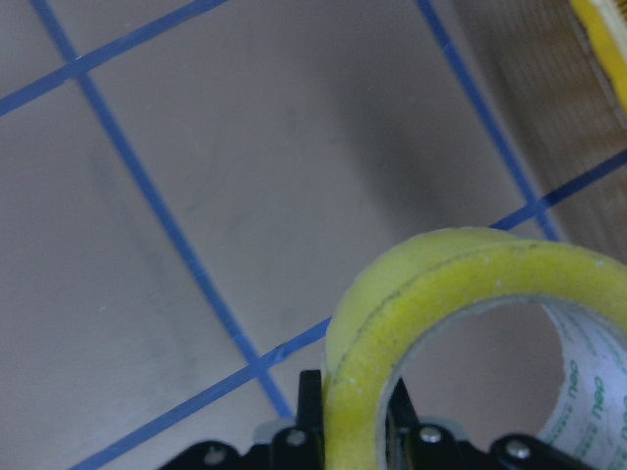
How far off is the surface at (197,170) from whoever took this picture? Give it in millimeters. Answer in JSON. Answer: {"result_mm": 315}
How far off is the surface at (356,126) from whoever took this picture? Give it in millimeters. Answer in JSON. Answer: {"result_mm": 326}
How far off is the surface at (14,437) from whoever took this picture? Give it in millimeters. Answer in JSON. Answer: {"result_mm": 308}
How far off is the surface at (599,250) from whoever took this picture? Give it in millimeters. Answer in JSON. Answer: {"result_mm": 347}
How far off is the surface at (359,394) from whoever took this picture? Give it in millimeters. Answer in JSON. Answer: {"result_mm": 121}
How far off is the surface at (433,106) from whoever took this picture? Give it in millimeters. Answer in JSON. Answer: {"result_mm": 331}
